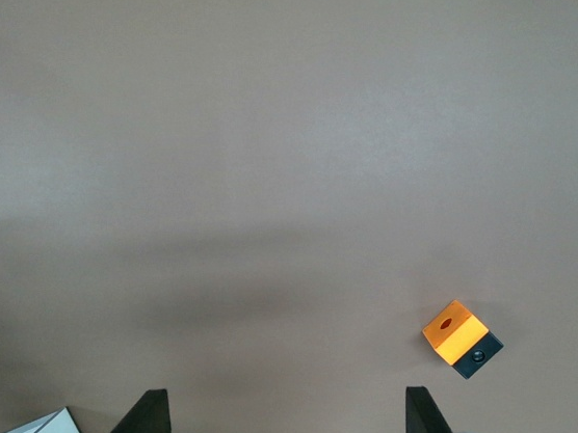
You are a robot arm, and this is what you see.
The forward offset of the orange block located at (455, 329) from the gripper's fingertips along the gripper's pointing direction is 14.7 inches.
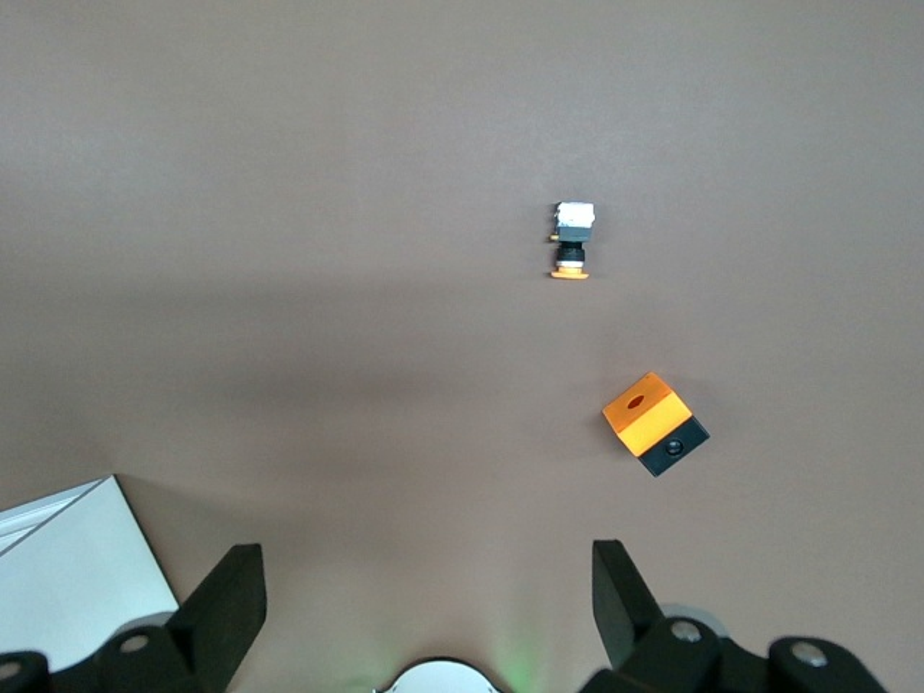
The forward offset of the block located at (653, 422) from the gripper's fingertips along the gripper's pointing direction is 15.4 inches.
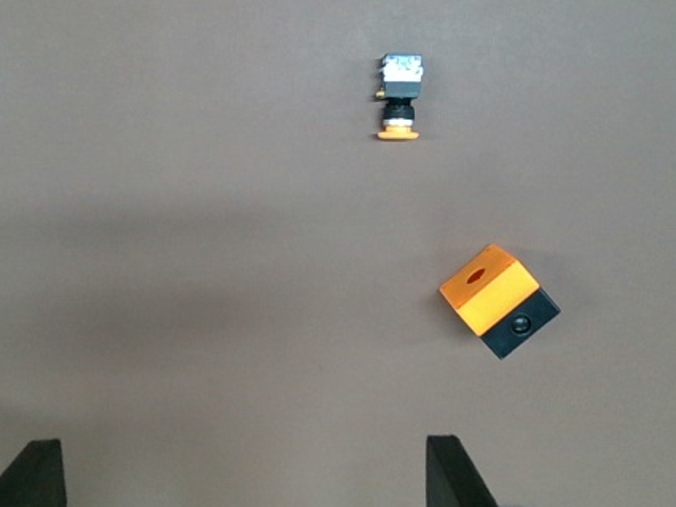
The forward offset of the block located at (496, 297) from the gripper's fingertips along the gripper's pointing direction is 15.0 inches.
